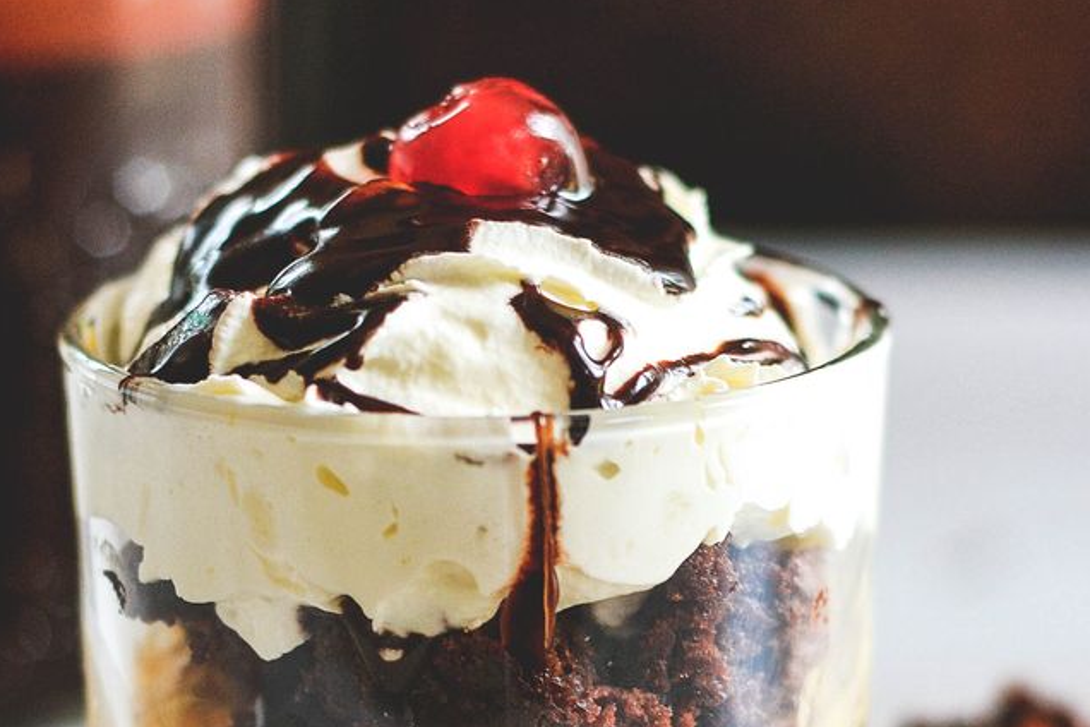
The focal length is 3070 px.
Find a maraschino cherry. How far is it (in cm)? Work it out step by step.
Location: (492, 144)
Opposite edges: (395, 139), (581, 150)
Size in the image = sqrt((581 - 395)^2 + (150 - 139)^2) = 186 px
Physical size ≈ 2.0 cm
Depth = focal length * physical size / size in the image = 3070 * 2.0 / 186 = 33.0 cm
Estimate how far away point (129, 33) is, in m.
0.461
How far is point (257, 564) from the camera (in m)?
0.303
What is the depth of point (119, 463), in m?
0.316
